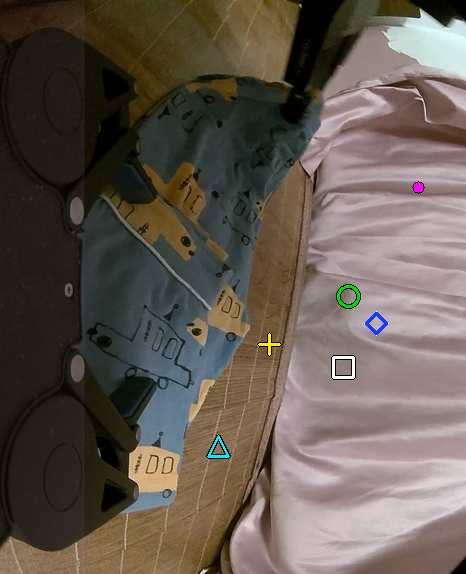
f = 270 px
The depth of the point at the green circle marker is 398 millimeters.
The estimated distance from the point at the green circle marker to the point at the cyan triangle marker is 298 millimeters.
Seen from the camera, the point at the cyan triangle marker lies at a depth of 275 millimeters.
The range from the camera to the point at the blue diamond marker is 362 millimeters.
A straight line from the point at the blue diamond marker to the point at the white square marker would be 90 millimeters long.
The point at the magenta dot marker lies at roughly 371 millimeters from the camera.
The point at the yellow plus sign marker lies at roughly 365 millimeters from the camera.
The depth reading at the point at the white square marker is 389 millimeters.
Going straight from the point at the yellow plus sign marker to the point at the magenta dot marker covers 408 millimeters.
